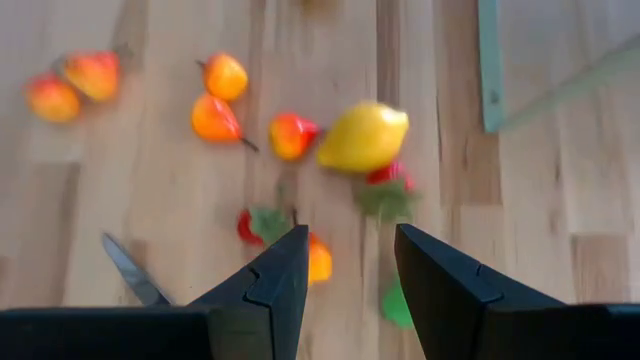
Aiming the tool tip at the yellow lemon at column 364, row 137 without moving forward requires 1.3cm to the right and 1.0cm up.
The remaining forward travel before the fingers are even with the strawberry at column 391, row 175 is 9.6cm.
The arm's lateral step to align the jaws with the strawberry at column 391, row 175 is 3.0cm to the right.
